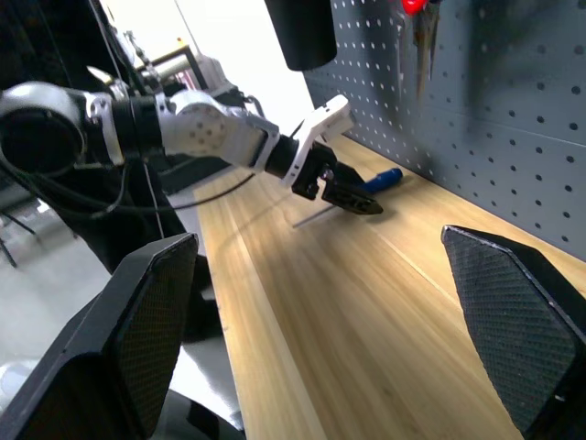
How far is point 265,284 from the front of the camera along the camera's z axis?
1.347 feet

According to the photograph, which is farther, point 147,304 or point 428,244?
point 428,244

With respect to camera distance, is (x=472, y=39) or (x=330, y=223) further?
(x=330, y=223)

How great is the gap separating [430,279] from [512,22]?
21.4 centimetres

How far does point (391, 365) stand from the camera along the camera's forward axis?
0.285m

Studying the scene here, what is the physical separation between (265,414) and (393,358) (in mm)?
112

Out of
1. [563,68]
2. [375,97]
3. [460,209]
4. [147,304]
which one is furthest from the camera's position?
[375,97]

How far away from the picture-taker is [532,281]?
67mm

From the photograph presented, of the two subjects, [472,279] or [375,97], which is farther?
[375,97]

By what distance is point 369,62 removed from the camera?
0.470 metres

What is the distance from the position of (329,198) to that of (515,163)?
0.189 meters

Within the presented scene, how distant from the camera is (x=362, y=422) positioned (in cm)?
25.9

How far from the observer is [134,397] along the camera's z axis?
2.49 inches

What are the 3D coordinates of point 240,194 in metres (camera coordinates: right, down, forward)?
(-0.081, -0.040, 0.600)

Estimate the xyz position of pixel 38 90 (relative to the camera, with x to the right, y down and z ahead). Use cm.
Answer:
(-20.7, -10.6, 29.5)

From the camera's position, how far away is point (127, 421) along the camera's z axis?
6.5cm

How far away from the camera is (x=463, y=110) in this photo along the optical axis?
0.347 metres

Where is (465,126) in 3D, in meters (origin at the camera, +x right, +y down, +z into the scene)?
(0.175, -0.092, 0.357)

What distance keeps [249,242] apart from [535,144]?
33.3 cm

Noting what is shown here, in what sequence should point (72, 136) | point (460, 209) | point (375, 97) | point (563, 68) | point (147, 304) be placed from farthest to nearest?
point (375, 97) > point (460, 209) > point (72, 136) > point (563, 68) > point (147, 304)

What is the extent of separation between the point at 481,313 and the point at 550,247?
309mm

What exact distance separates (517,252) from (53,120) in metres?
0.335

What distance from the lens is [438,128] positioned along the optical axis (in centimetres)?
40.4
